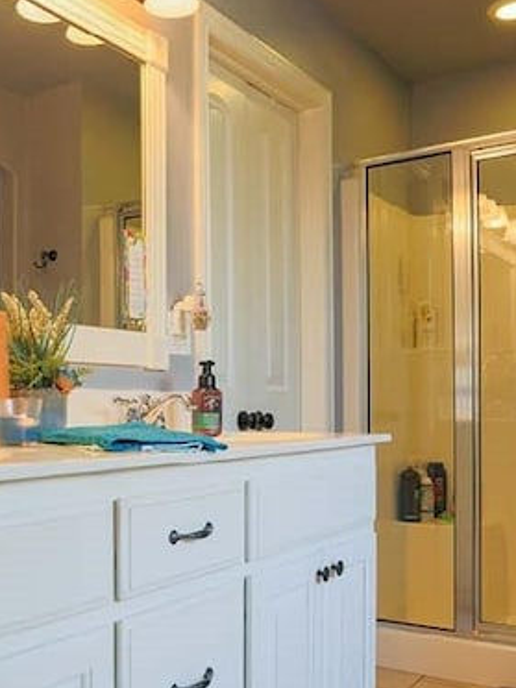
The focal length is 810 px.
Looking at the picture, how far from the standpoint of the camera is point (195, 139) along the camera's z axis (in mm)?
2278

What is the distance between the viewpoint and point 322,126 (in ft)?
10.3

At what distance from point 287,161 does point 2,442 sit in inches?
77.1

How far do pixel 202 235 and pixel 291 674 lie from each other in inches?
47.6

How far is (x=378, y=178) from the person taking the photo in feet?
11.1

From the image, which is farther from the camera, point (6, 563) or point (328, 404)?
point (328, 404)

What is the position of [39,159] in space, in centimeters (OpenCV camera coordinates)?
(-48, -40, 174)

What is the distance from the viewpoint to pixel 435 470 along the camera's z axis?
338cm

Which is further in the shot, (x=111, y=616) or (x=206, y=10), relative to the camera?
(x=206, y=10)

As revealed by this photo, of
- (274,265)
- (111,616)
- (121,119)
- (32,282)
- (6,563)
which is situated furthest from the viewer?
(274,265)

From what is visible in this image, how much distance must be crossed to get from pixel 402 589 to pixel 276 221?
1.55 metres

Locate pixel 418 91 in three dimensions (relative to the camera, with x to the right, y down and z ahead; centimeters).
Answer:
(73, -118, 405)

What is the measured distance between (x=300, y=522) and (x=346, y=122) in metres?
2.10

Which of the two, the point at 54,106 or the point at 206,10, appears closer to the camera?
the point at 54,106

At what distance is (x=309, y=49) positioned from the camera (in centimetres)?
304

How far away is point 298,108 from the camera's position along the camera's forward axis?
3.10 m

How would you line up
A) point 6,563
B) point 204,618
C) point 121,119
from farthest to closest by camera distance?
1. point 121,119
2. point 204,618
3. point 6,563

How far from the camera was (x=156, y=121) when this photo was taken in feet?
6.98

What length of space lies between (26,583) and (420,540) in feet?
8.47

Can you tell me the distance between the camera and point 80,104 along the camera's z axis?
6.19 ft

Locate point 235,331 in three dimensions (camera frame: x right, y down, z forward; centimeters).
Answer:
(-8, -3, 269)

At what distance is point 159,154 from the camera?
84.0 inches

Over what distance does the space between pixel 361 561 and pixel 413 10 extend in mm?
2230
